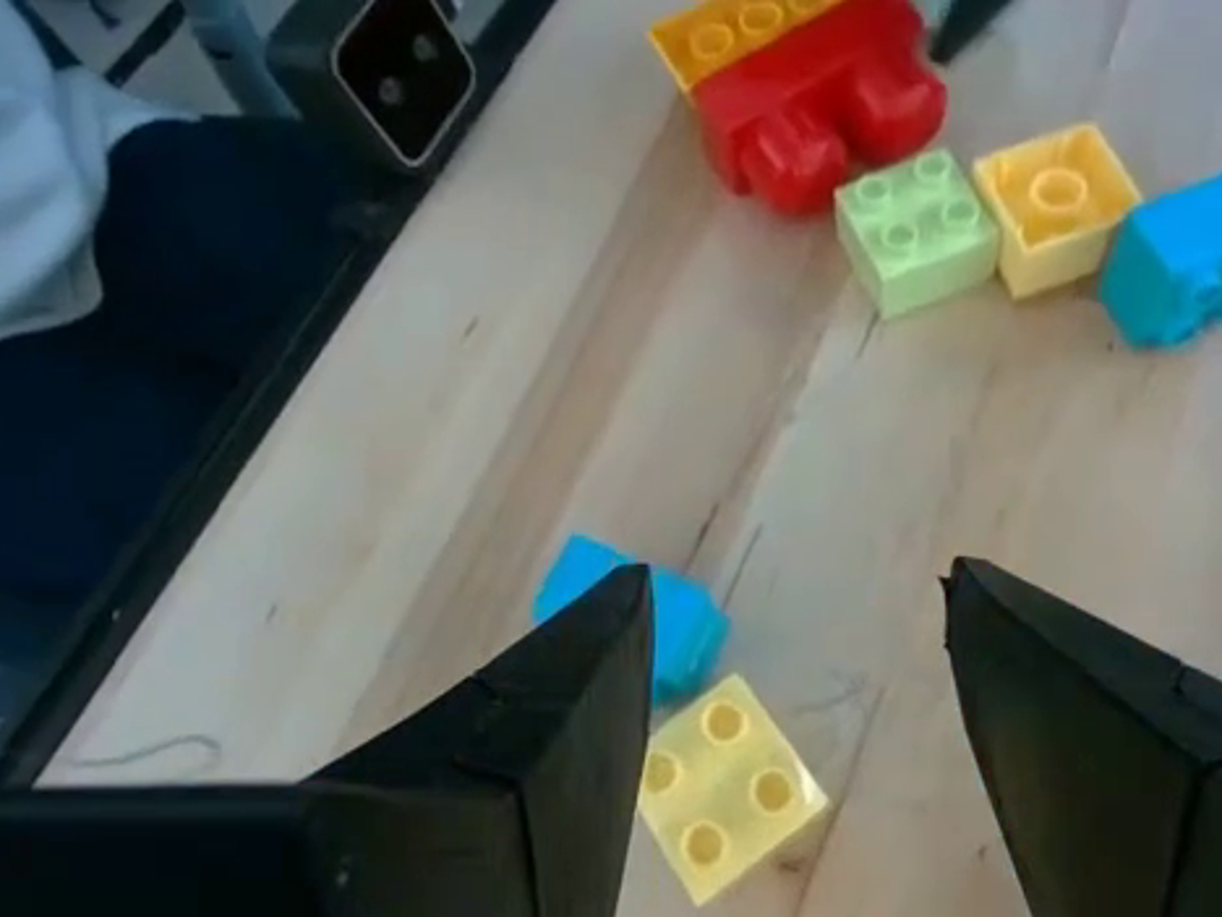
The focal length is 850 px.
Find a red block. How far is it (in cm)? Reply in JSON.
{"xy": [826, 105], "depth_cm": 23.1}
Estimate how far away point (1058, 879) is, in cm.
7.8
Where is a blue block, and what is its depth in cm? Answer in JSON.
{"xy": [1202, 244], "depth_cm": 18.4}
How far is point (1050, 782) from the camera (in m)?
0.08
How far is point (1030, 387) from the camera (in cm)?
21.0
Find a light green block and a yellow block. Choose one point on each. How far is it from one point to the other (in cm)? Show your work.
Light green block: pixel (917, 231), depth ≈ 20.8 cm
Yellow block: pixel (732, 795), depth ≈ 16.3 cm
Difference across the image ≈ 12.9 cm
Depth difference = 20.8 - 16.3 = 4.5 cm
Total distance = sqrt(difference across the image^2 + depth difference^2) = sqrt(12.9^2 + 4.5^2) = 13.7 cm
